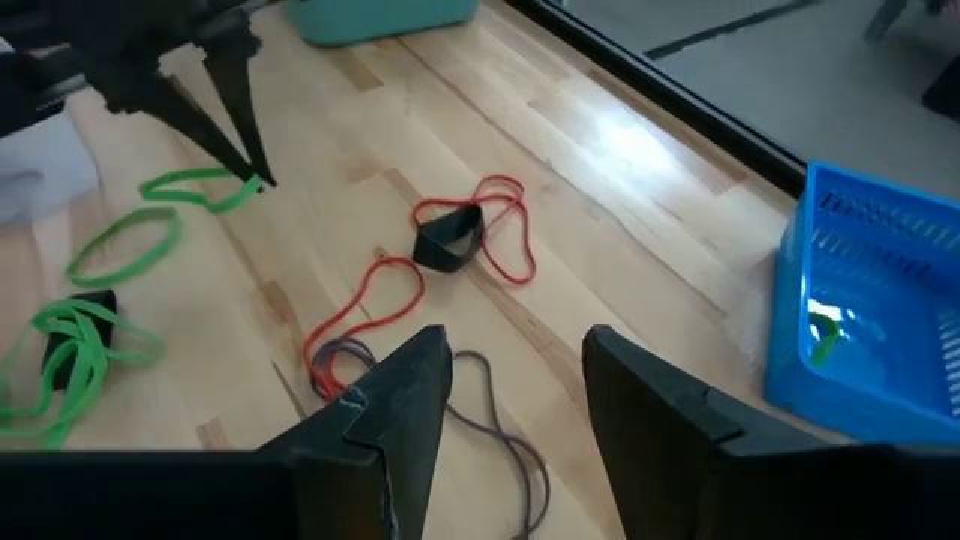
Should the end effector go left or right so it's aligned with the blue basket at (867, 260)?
Looks like right.
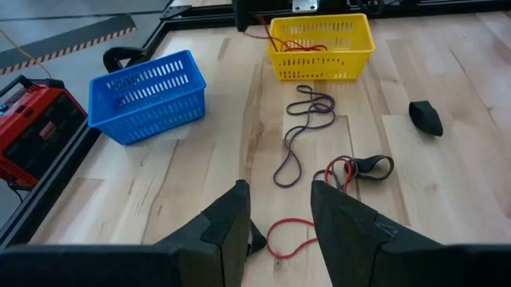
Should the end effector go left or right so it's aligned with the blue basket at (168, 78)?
Looks like left.
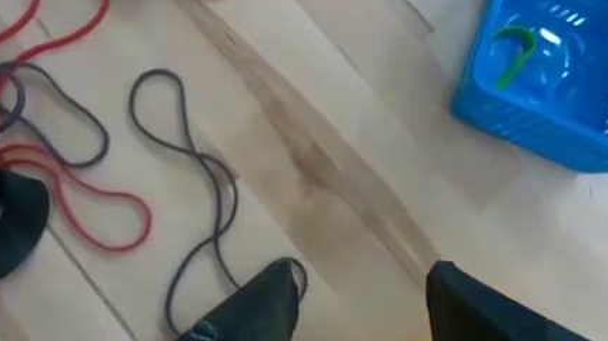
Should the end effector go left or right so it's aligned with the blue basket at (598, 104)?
Looks like right.
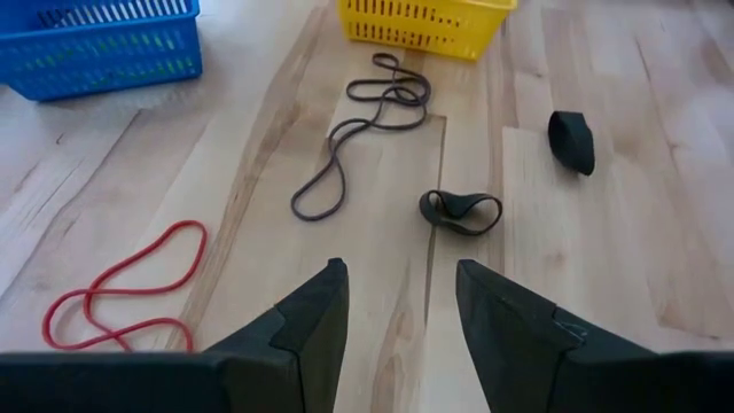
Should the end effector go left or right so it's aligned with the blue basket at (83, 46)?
Looks like left.
